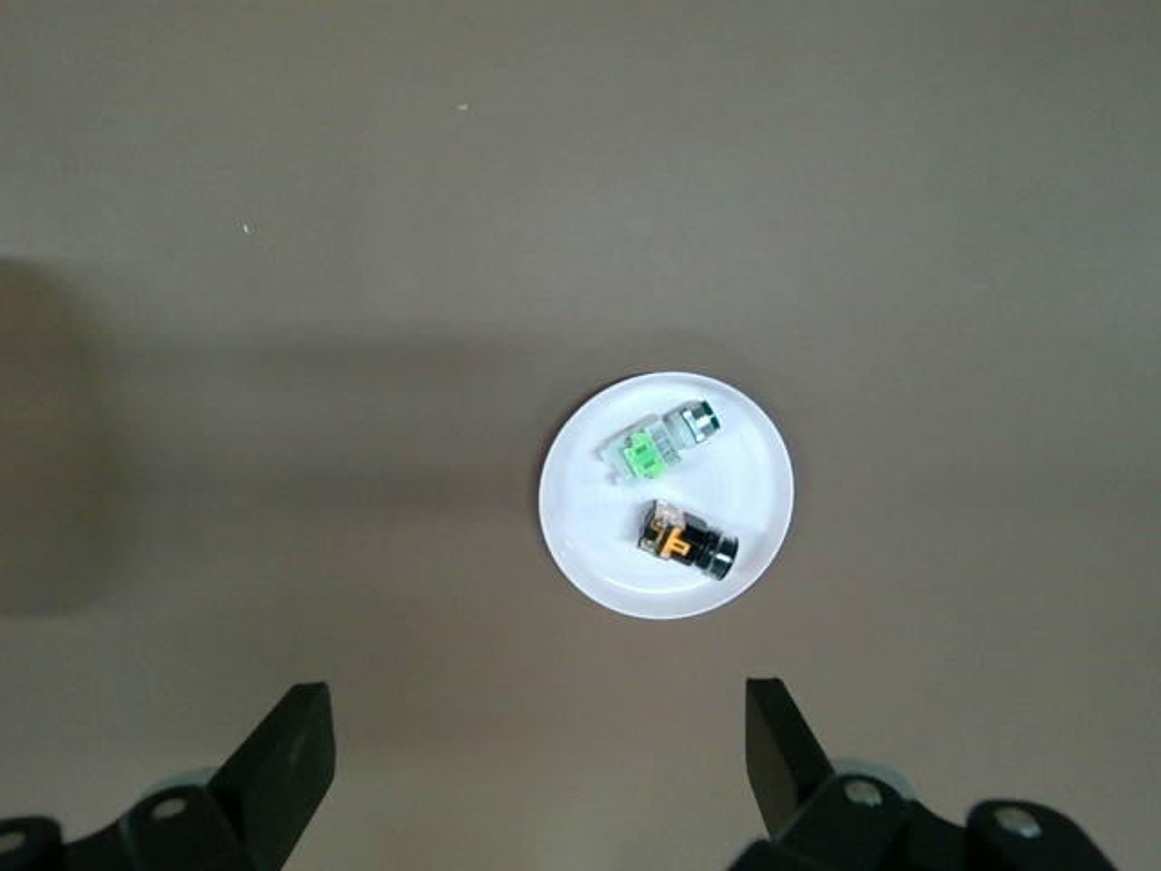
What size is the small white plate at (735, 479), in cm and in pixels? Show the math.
True size ≈ 18.3 cm
Edge pixels: (539, 495), (791, 495)
Size in pixels = 791 − 539 = 252 px
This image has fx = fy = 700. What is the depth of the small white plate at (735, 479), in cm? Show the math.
Depth = focal length × true size / size in pixels = 700 × 18.3 / 252 = 50.8 cm
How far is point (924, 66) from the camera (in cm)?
47.0
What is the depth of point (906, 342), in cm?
50.7
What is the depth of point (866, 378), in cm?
51.1
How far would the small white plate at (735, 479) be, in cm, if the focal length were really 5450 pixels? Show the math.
Depth = focal length × true size / size in pixels = 5450 × 18.3 / 252 = 395.8 cm
